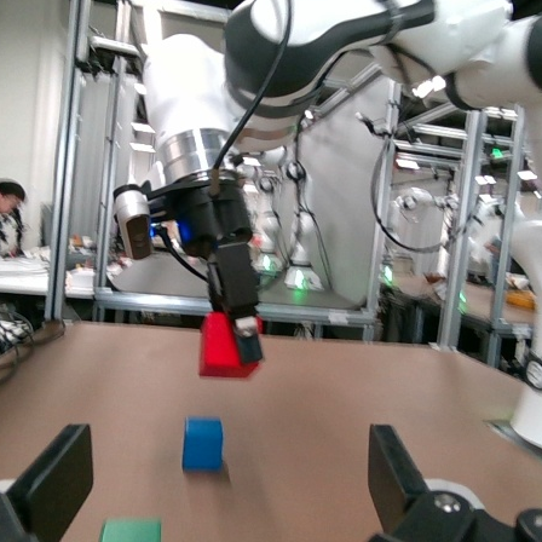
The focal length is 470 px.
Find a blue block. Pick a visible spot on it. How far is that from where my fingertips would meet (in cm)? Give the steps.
Where the fingertips would meet: at (232, 434), depth ≈ 16.4 cm
Blue block: at (205, 442), depth ≈ 60.4 cm
Ahead = object depth - fingertip depth = 60.4 - 16.4 = 44.0 cm
Right of the fingertips ≈ -6.3 cm
Down from the fingertips ≈ 17.7 cm
Straight-line distance = √(ahead² + right² + down²) = √(44.0² + (-6.3)² + 17.7²) = 47.8 cm
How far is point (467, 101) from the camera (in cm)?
63.5
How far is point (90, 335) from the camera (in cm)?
119.6
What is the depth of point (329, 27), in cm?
44.2
